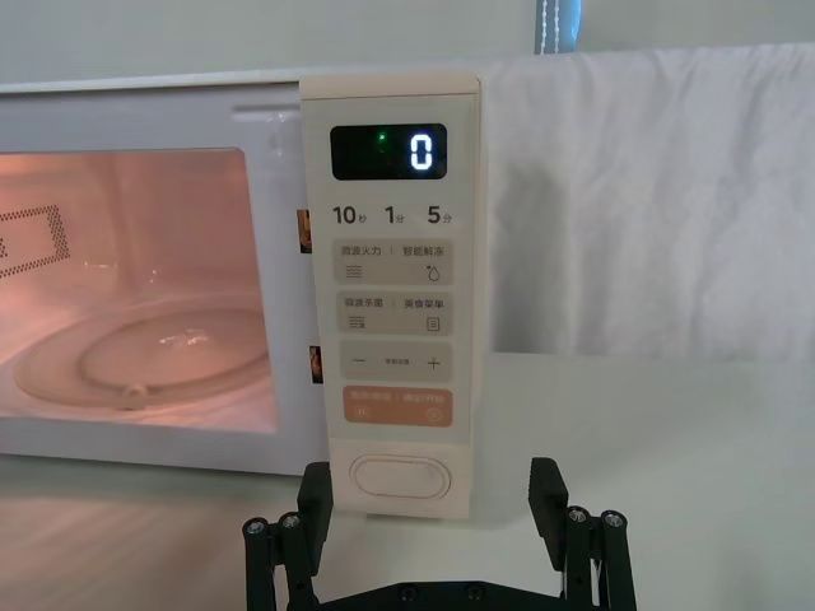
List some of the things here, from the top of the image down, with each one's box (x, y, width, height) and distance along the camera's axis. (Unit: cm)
1. white cloth: [485, 45, 330, 317], 54.2 cm
2. white microwave oven: [0, 71, 485, 445], 24.7 cm
3. glass turntable plate: [14, 299, 256, 111], 42.9 cm

